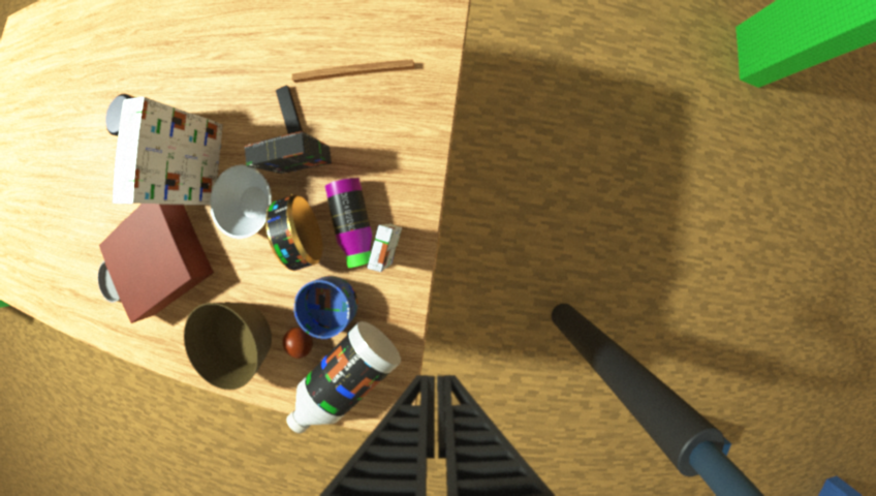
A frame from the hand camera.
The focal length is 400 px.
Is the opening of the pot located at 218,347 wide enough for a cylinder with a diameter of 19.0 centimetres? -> No
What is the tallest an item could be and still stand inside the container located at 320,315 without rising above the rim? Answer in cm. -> 4.1 centimetres
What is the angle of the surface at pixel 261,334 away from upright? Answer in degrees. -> 11°
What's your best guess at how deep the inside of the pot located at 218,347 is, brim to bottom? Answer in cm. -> 6.6 centimetres
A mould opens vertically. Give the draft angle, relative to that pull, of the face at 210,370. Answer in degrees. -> 10°
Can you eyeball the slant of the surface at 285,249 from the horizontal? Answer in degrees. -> 24°
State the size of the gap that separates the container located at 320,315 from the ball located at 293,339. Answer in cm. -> 1.2 centimetres
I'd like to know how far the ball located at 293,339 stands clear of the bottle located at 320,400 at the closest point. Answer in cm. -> 1.9 centimetres
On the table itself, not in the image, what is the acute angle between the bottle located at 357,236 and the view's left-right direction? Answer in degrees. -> 77°
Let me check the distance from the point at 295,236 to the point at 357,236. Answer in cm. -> 7.1 centimetres
